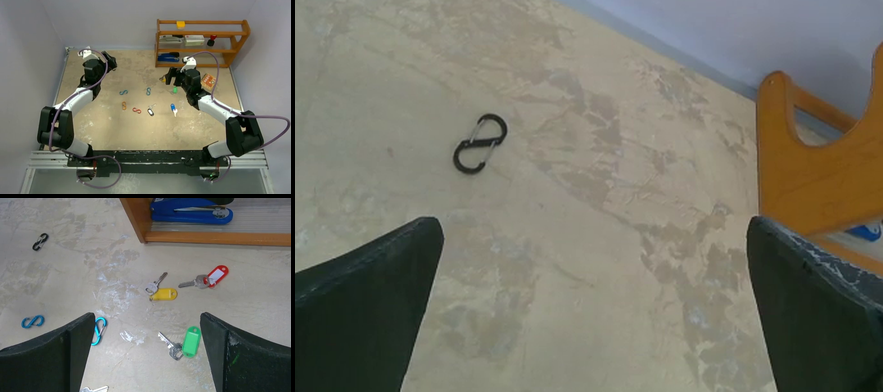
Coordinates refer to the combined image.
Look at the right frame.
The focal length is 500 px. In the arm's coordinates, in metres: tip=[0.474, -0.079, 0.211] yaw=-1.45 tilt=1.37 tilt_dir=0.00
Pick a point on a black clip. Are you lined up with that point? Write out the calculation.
Black clip: pixel (480, 144)
Where the gripper would land, going straight down: (433, 324)
Error right in the image ≈ 0.010 m
Error up in the image ≈ 0.120 m
Image right, in the arm's axes = (cos(yaw), sin(yaw)) = (cos(-1.45), sin(-1.45)) = (0.121, -0.993)
Image up, in the arm's axes = (-sin(yaw), cos(yaw)) = (0.993, 0.121)
Move = error right × image right + error up × image up = 0.010 × (0.121, -0.993) + 0.120 × (0.993, 0.121) = (0.120, 0.005) m
Target = tip + move = (0.474, -0.079) + (0.120, 0.005) = (0.594, -0.074) m
Distance to move = √(0.120² + 0.005²) = 0.120 m
Lined up (within 0.02 m)? 0.120 ≥ 0.02, so no
